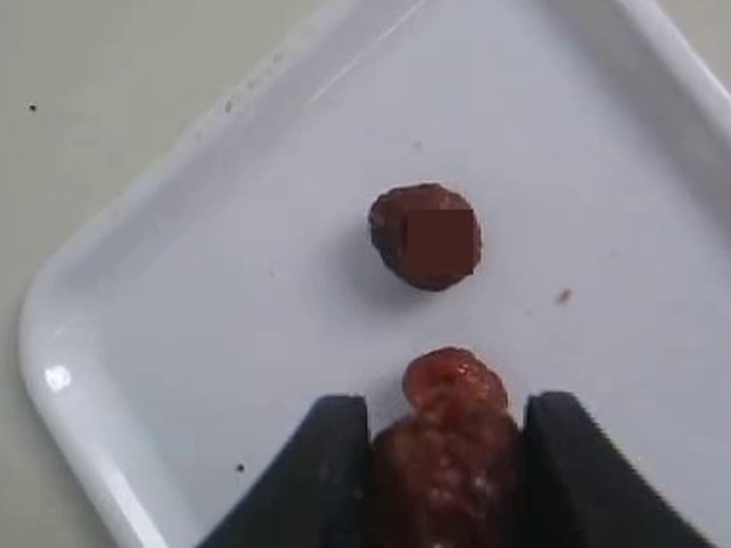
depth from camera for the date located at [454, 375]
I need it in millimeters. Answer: I'd say 219 mm.
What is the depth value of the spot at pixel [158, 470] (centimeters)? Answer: Maybe 27.3 cm.
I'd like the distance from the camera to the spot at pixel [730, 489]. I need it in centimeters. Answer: I'd estimate 21.0 cm.
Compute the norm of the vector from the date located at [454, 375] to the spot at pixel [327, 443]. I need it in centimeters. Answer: Best guess: 11.8 cm.
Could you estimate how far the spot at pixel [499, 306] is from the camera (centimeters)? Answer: The spot at pixel [499, 306] sits about 22.7 cm away.
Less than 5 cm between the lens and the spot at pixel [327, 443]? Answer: No.
